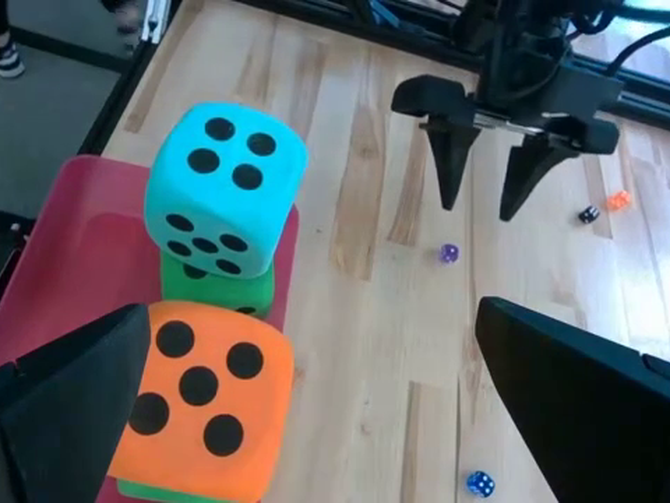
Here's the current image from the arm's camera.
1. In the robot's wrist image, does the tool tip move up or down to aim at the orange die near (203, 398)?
down
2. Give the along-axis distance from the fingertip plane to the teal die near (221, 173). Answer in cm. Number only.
15.0
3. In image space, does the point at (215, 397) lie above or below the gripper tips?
Below.
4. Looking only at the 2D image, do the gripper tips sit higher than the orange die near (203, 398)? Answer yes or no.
Yes.
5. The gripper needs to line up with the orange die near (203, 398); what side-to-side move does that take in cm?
4.4 left
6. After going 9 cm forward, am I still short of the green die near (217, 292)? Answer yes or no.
Yes.
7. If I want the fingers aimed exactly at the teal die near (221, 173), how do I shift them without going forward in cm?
4.3 left; 0.7 up
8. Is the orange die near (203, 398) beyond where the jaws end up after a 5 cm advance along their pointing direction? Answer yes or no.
Yes.
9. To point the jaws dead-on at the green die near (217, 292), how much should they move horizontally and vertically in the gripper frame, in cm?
5.3 left; 7.8 down
